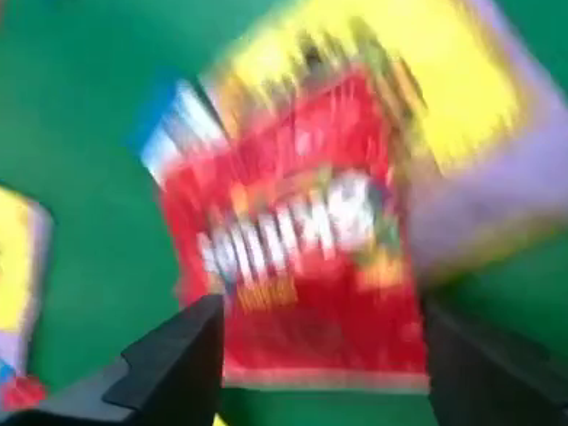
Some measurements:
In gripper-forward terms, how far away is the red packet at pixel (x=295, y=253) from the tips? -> The red packet at pixel (x=295, y=253): 0.015 m.
